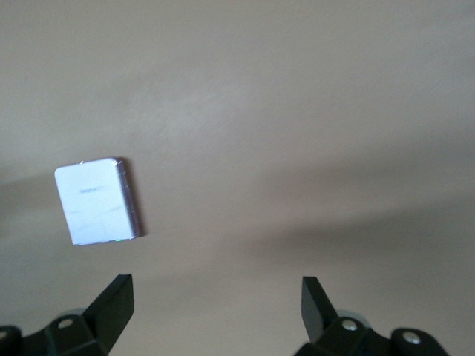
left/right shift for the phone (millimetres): left 135
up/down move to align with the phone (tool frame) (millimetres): up 22
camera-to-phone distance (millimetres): 293
